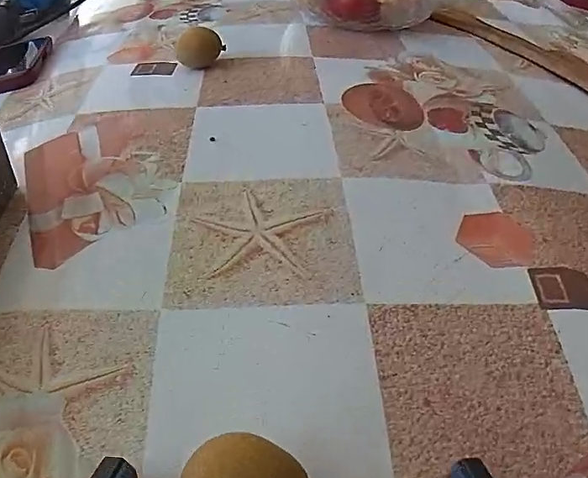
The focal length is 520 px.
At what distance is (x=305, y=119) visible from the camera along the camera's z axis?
0.796 ft

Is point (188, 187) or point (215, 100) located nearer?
point (188, 187)

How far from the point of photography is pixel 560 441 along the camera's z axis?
0.124 metres

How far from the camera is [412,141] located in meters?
0.232

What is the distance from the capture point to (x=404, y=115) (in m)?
0.251

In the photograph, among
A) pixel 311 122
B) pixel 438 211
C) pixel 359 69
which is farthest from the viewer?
pixel 359 69

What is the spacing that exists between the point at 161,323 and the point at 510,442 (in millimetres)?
107

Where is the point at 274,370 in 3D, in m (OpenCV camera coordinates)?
(-0.005, 0.036, 0.140)

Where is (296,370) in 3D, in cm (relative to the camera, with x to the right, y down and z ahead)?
(0.1, 3.6, 14.0)

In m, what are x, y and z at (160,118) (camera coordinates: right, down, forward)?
(-0.064, -0.061, 0.244)

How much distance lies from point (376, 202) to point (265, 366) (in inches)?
3.34

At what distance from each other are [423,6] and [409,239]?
22.9 cm

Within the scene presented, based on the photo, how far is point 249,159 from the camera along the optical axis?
0.708 feet

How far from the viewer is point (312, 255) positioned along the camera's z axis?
173mm

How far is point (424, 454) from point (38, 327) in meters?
0.121

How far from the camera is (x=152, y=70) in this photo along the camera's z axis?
0.288m

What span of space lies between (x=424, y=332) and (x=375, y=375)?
23 mm

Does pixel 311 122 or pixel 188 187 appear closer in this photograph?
pixel 188 187

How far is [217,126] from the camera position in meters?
0.237

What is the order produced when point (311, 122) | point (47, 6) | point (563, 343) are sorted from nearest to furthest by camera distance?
point (563, 343)
point (311, 122)
point (47, 6)

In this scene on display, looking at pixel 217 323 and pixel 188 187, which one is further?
pixel 188 187

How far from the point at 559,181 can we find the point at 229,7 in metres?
0.287

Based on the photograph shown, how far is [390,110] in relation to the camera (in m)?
0.255
